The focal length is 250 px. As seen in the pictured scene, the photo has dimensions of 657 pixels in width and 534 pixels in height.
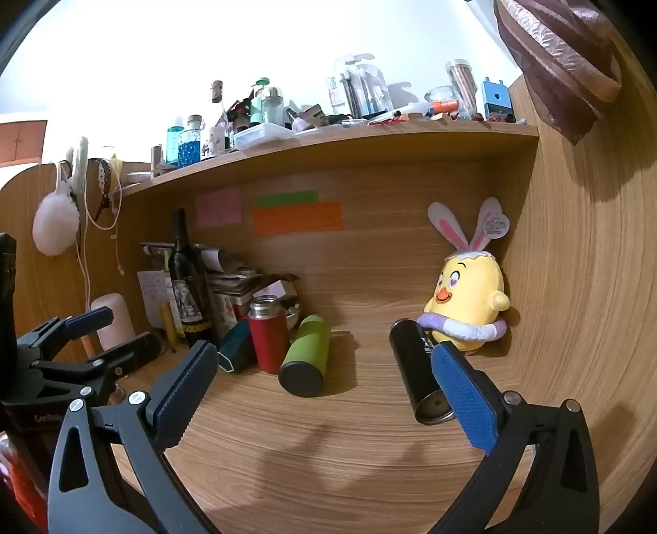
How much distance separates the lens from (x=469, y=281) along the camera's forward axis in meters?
0.357

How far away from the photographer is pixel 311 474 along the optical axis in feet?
0.682

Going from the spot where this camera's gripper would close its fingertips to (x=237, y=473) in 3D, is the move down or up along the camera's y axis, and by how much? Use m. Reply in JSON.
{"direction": "down", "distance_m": 0.188}

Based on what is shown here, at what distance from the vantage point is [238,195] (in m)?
0.567

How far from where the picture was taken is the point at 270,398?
34.3cm

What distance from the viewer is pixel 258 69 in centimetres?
48.0

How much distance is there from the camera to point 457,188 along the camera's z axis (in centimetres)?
44.3

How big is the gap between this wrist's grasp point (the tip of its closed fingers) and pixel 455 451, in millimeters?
236

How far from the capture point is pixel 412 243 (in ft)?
1.645

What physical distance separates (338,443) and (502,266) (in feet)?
1.336

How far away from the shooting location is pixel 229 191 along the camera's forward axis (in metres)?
0.569

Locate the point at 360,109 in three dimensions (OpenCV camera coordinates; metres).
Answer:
(0.071, -0.316, 0.413)

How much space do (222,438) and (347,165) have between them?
50.9 centimetres

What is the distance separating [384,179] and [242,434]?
1.663 feet

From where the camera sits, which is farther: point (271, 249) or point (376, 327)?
point (271, 249)

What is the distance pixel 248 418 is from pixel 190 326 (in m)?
0.241

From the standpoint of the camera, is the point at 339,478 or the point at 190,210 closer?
the point at 339,478

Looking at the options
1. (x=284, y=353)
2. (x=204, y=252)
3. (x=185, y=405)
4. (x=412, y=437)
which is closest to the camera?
(x=185, y=405)

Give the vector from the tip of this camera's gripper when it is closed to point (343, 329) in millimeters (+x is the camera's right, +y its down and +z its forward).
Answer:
(43, 89, 420)

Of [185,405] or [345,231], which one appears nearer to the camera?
[185,405]

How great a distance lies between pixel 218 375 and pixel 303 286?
0.917ft

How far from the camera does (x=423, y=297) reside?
52.4cm

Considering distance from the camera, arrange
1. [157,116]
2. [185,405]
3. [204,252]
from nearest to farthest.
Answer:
[185,405], [204,252], [157,116]

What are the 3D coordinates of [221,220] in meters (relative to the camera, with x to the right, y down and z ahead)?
(-0.258, -0.131, 0.596)

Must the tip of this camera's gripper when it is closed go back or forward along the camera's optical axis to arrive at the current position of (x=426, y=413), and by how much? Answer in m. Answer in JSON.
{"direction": "forward", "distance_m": 0.126}

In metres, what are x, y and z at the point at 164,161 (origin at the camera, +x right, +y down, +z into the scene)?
(-0.345, -0.240, 0.430)

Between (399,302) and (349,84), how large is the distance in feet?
1.554
